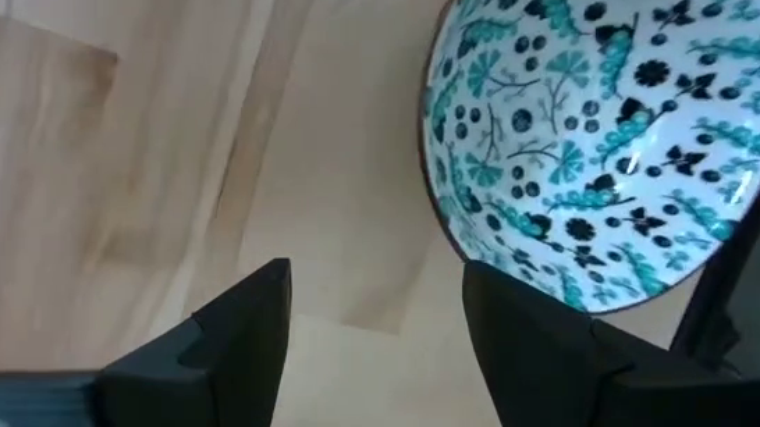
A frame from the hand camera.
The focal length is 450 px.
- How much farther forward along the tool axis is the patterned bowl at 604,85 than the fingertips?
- about 7.5 cm
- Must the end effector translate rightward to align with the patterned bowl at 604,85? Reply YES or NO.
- YES
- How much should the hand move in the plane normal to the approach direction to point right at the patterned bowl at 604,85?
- right 8.7 cm, up 4.1 cm
